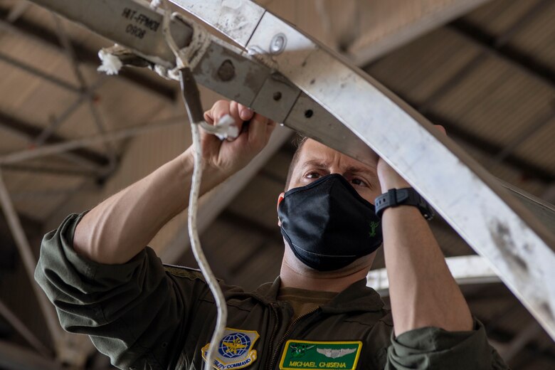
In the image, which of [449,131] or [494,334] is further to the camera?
[494,334]

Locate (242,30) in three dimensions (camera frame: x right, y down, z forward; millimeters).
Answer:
(-93, -413, 2580)

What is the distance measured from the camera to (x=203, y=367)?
3.23m

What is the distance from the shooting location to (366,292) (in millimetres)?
3475

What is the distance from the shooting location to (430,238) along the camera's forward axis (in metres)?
2.73

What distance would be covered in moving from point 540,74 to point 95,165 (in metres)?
6.48

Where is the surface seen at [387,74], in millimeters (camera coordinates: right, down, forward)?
(1453, -1463, 12719)

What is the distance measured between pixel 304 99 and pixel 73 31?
10.3m

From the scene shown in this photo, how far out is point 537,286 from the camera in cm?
210

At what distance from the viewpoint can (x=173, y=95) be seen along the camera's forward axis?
13.2 metres

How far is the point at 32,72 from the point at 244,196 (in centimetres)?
343

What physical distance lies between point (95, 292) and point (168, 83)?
398 inches

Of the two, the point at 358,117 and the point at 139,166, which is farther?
the point at 139,166

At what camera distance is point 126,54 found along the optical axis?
2.45m

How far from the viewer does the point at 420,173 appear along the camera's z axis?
2305 millimetres

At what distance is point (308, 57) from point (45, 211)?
1343 cm

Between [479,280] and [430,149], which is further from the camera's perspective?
[479,280]

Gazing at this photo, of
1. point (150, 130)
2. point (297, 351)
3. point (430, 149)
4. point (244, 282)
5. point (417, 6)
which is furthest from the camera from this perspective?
point (244, 282)

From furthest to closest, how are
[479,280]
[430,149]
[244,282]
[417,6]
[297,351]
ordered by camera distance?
[244,282], [417,6], [479,280], [297,351], [430,149]

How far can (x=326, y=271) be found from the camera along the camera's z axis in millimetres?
3568

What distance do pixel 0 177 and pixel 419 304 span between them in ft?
31.7

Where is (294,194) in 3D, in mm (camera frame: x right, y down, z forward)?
(64, 35, 3549)

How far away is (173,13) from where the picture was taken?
2.48m
